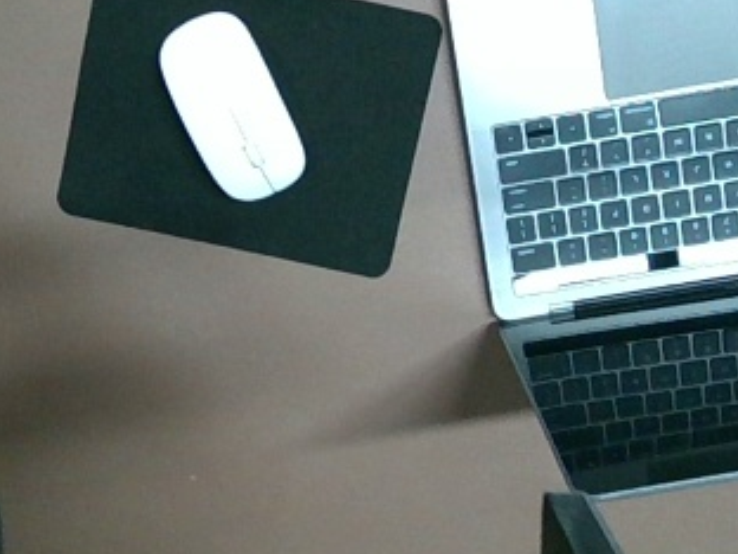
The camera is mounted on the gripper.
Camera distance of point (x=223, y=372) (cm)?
Roughly 57.9 cm
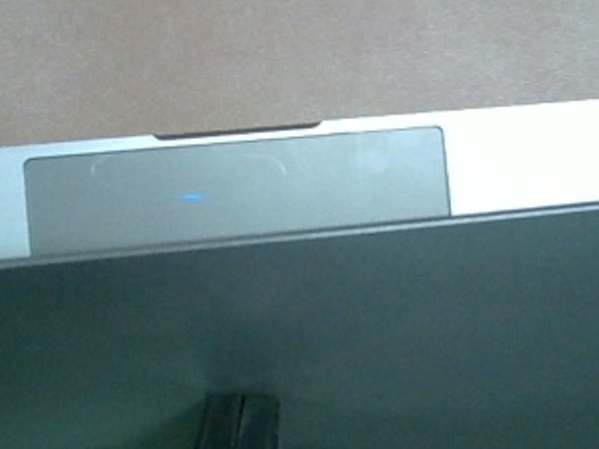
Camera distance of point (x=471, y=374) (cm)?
Roughly 16.3 cm
